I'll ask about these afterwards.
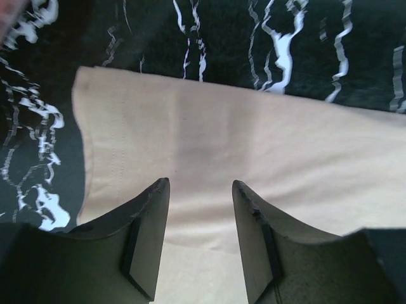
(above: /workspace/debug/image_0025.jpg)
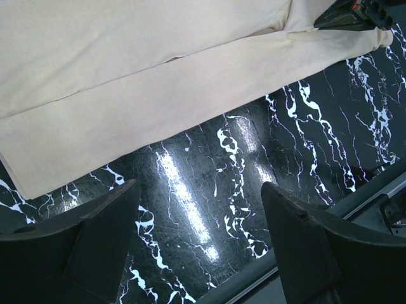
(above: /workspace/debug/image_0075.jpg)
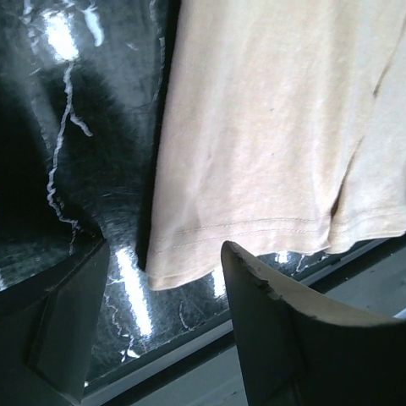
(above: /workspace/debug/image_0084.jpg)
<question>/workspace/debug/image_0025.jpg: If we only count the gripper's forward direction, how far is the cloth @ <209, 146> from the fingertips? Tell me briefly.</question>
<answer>Estimated 35 mm.</answer>
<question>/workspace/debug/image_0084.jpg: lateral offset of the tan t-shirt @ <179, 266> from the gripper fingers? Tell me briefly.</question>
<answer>Something like 8 mm to the right.</answer>
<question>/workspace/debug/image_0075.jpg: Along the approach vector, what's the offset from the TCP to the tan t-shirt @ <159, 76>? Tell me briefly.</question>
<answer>Looks like 214 mm.</answer>
